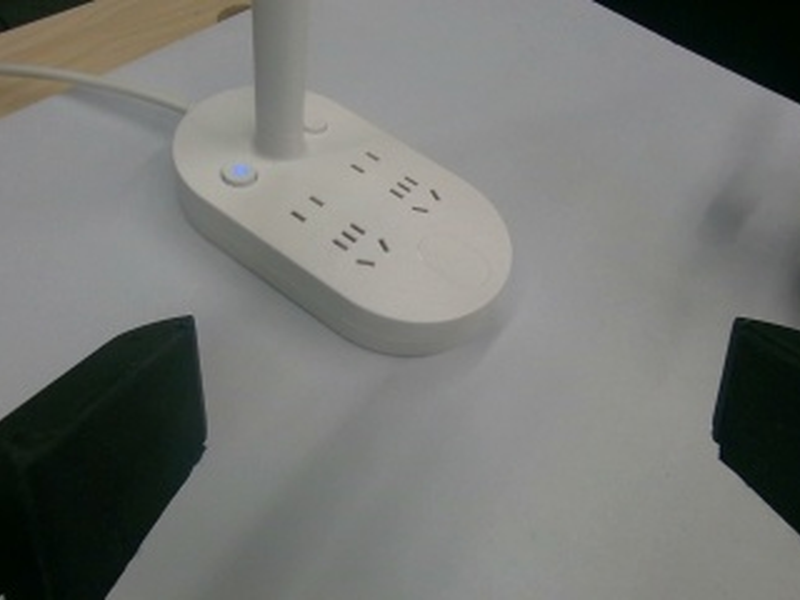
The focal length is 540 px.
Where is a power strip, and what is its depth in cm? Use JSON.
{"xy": [351, 221], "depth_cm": 25.0}
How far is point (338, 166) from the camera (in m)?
0.27
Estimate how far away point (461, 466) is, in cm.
22.7
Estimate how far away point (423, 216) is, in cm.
26.1
